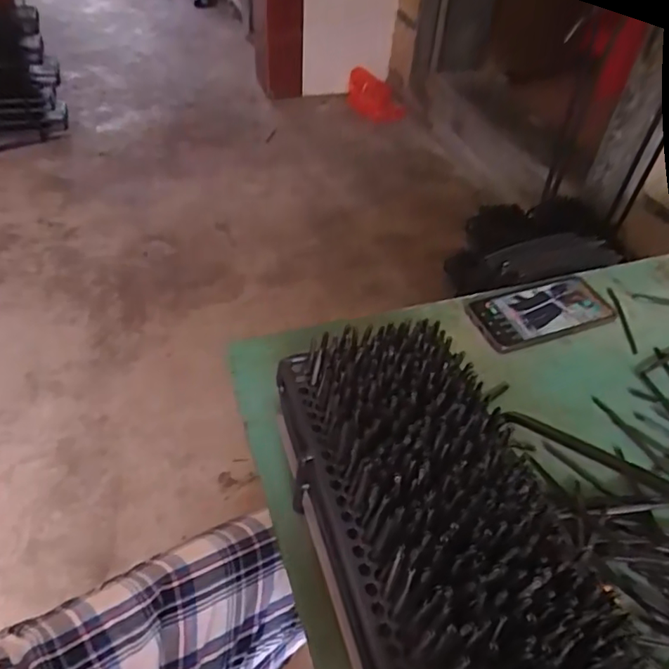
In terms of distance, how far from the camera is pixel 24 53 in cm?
208.1

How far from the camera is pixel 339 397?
1.296 feet

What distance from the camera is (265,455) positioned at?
51.1cm

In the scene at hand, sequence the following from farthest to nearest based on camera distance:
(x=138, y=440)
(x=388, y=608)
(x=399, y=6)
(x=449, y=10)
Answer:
(x=399, y=6), (x=449, y=10), (x=138, y=440), (x=388, y=608)

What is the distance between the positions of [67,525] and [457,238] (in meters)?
1.184

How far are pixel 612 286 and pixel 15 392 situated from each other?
1250 millimetres

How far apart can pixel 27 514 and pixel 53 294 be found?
0.674 meters

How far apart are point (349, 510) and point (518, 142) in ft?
5.091

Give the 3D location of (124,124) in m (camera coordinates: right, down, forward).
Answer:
(-0.856, -0.856, 2.296)

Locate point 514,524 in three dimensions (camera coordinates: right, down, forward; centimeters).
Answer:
(10.5, 11.1, 33.0)

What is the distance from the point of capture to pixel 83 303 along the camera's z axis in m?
1.567

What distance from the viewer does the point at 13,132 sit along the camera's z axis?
2139mm

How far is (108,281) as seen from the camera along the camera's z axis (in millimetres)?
1572

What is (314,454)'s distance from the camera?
400 mm

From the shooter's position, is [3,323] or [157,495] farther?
[3,323]

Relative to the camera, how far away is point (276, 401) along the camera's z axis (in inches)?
21.03

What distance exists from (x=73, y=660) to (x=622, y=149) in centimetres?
157.5

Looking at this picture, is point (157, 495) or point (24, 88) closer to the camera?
point (157, 495)

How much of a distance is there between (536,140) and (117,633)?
167.6 centimetres

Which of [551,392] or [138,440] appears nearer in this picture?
[551,392]

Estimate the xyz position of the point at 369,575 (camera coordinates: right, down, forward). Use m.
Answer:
(0.022, 0.148, 0.347)

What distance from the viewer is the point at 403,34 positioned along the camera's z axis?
101.73 inches

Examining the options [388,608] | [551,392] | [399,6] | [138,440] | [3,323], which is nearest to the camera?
[388,608]
